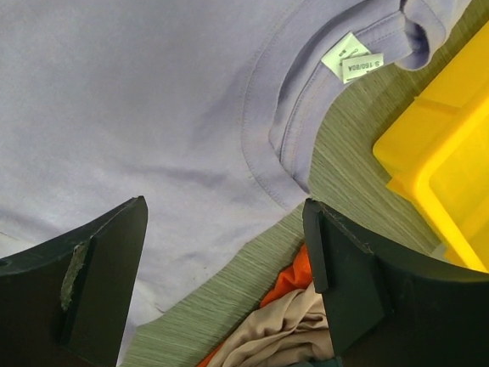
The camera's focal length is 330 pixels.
direction to move the small size label at (x=354, y=66) to reach the yellow tray at (x=441, y=151), left or right: right
In image terms, the vertical direction the yellow tray at (x=441, y=151) must move to reach the small size label at (x=354, y=66) is up.
